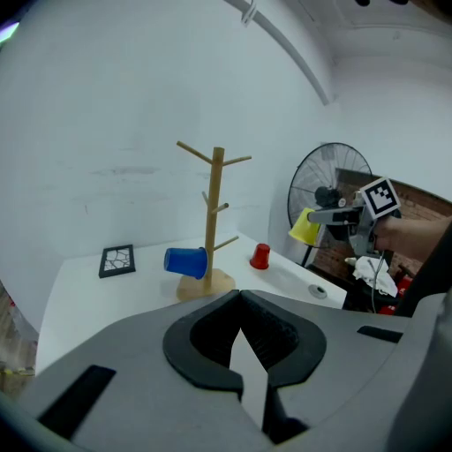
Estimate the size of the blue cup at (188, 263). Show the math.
Physical size ≈ 8.4 cm
Edges: (164, 263), (207, 263)
Size in pixels = 207 − 164 = 43 px
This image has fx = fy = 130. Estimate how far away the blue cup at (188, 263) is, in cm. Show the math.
Distance = focal length × physical size ÷ size in pixels = 130 × 8.4 ÷ 43 = 25.4 cm
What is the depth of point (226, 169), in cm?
60.1
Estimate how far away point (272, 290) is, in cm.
37.3
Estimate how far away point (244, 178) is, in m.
0.695
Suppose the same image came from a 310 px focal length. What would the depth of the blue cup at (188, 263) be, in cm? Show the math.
Distance = focal length × physical size ÷ size in pixels = 310 × 8.4 ÷ 43 = 60.6 cm
